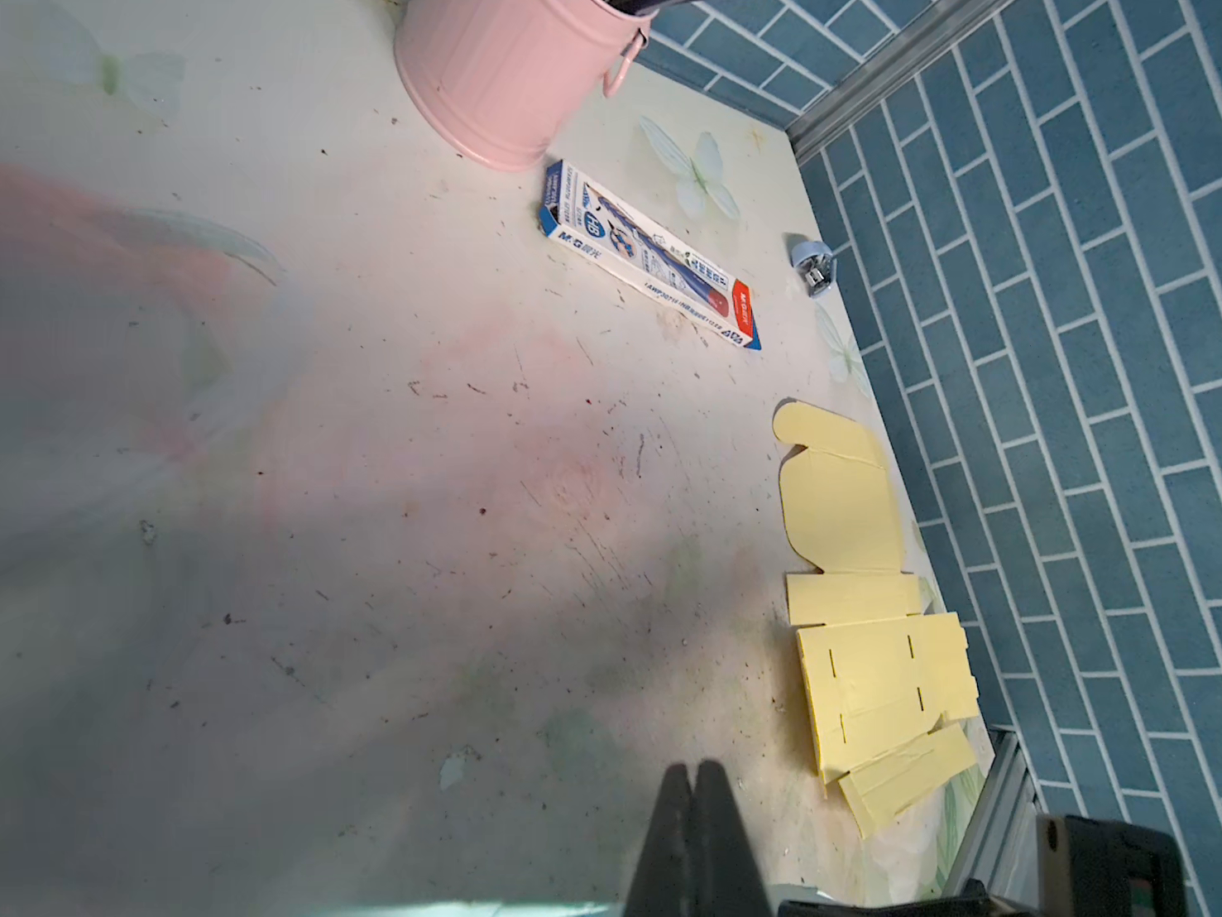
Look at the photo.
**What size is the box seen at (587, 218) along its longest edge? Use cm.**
19.4

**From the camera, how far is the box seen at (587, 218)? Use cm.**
36.0

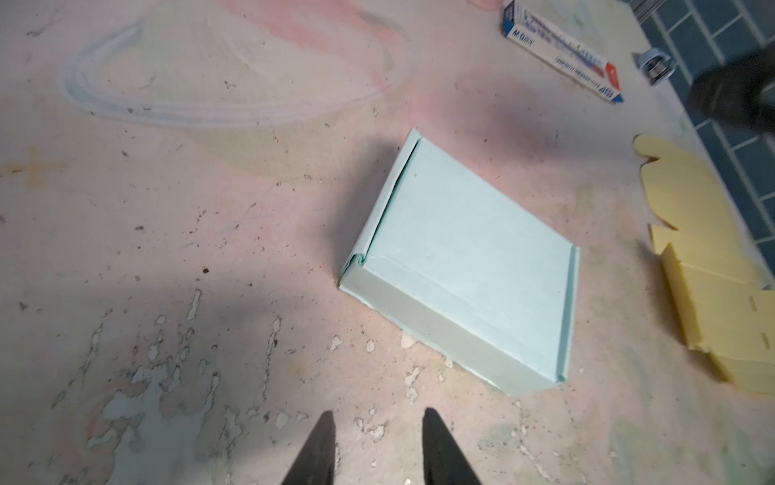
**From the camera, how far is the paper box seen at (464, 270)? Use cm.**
17.1

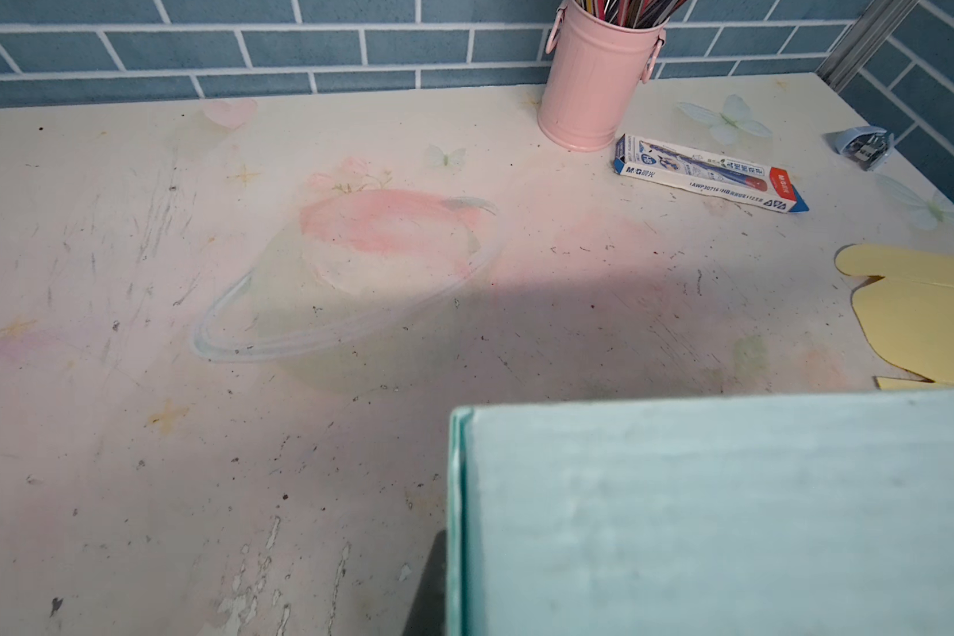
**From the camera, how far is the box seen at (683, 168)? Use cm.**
41.3

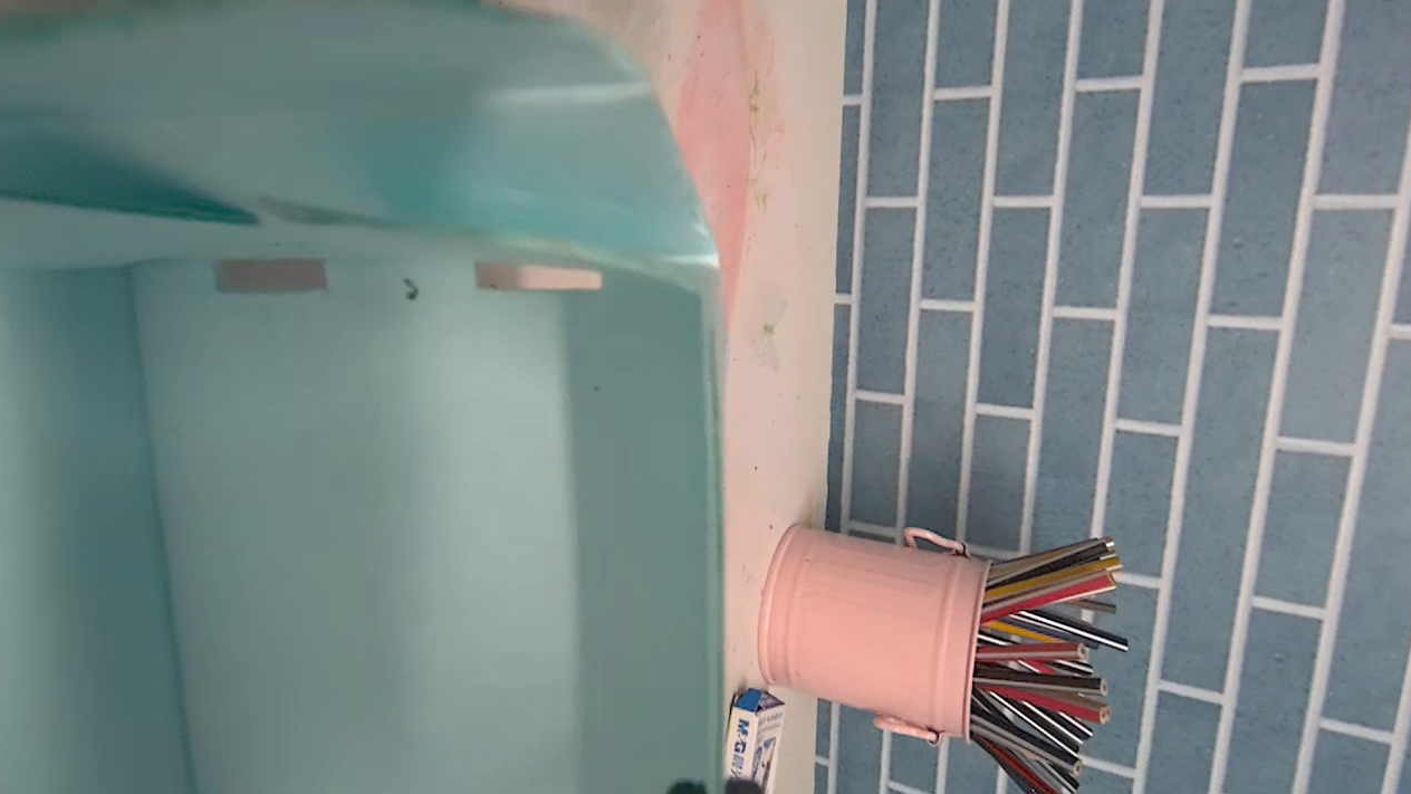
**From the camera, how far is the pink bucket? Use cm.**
41.0

